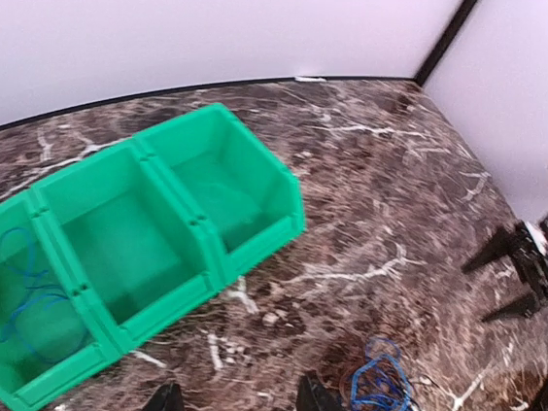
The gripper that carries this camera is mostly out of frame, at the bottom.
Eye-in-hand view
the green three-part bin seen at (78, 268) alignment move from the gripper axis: Left 13 cm / down 5 cm.
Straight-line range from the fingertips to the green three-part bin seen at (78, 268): 21 cm.
